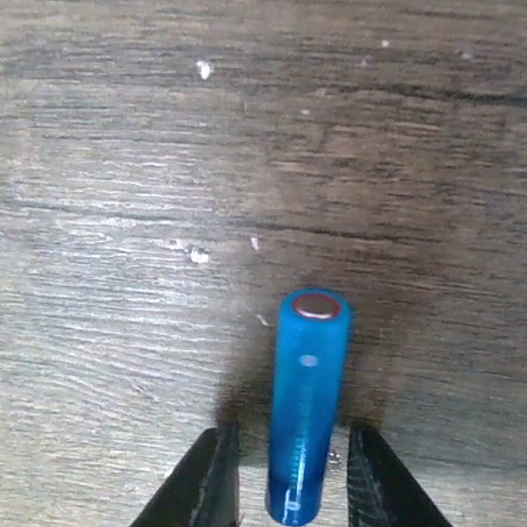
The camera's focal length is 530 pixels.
In the gripper's frame, the blue battery near (308,399) sits relative to its pointing line, up or down, at 1.9 centimetres up.
The camera sees the blue battery near (308,399) at a depth of 8.1 centimetres.
